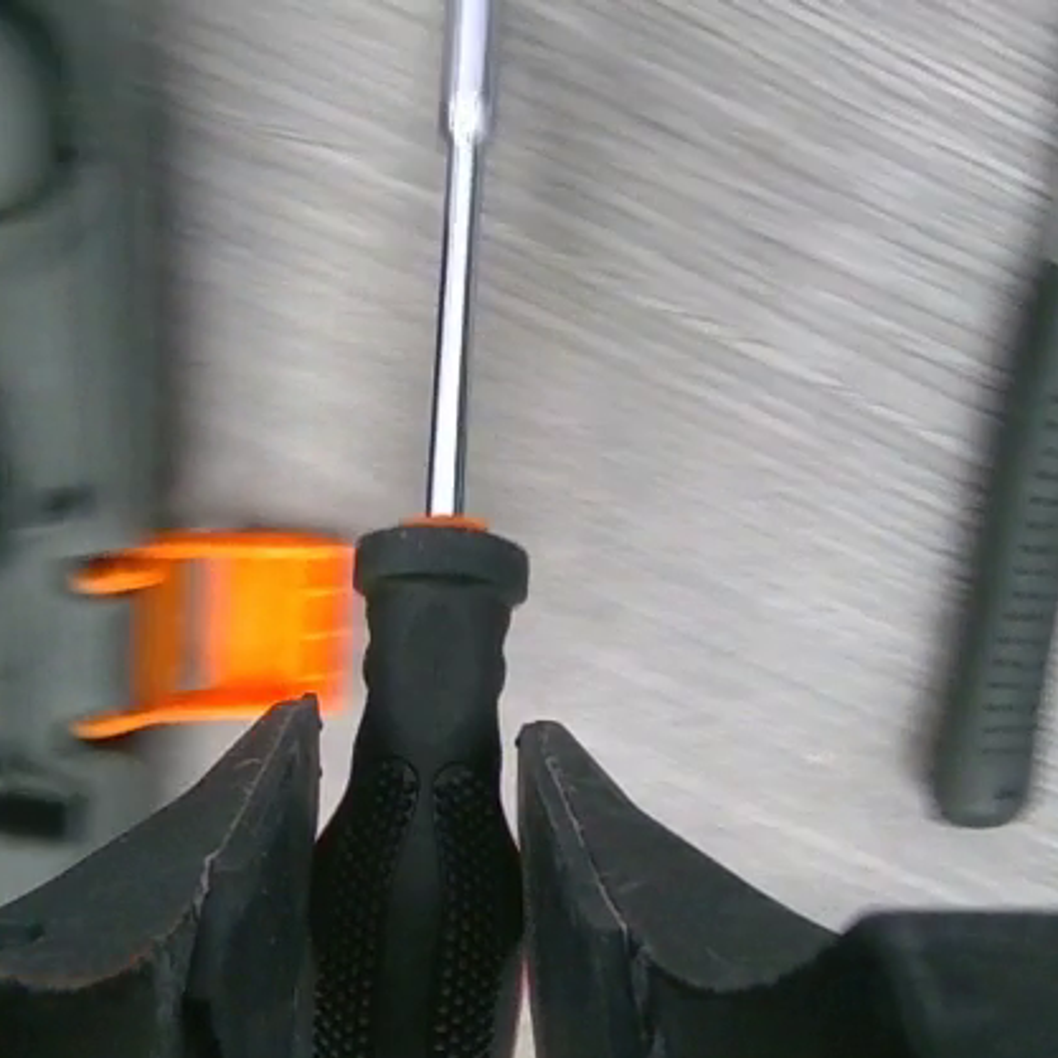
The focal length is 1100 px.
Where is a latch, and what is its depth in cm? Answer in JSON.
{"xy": [216, 635], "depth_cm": 22.2}
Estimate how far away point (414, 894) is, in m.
0.124
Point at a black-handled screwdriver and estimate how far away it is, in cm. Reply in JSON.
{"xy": [424, 838], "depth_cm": 12.7}
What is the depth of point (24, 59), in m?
0.188
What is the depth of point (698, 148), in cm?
19.7
